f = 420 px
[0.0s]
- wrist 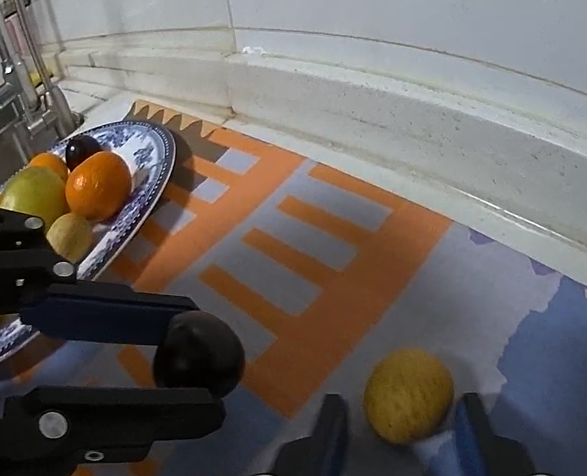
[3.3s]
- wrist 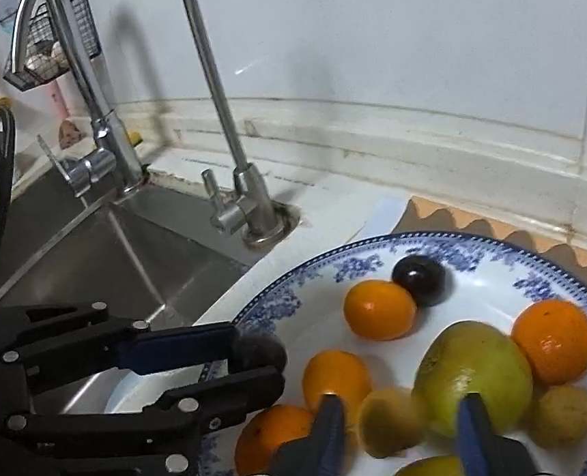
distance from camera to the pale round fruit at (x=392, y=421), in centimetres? About 14.4 cm from the camera.
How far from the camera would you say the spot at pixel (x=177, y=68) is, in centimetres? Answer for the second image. The spot at pixel (x=177, y=68) sits about 47.9 cm away.
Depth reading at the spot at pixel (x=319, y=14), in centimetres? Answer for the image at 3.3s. Depth: 29.9 cm.
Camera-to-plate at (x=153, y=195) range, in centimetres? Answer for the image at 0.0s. 21.4 cm, roughly.
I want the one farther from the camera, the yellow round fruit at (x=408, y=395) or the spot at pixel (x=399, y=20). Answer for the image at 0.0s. The spot at pixel (x=399, y=20) is more distant.
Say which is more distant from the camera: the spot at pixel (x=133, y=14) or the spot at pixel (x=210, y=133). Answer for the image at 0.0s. The spot at pixel (x=133, y=14) is the more distant one.
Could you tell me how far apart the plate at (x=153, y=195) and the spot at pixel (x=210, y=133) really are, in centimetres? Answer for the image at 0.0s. Somewhere around 7.1 cm.
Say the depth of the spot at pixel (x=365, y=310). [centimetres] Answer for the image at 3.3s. It's 19.9 cm away.
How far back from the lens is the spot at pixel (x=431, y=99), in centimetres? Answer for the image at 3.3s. Close to 27.7 cm.
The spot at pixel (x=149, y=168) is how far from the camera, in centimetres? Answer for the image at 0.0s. The camera is 24.5 cm from the spot at pixel (x=149, y=168).
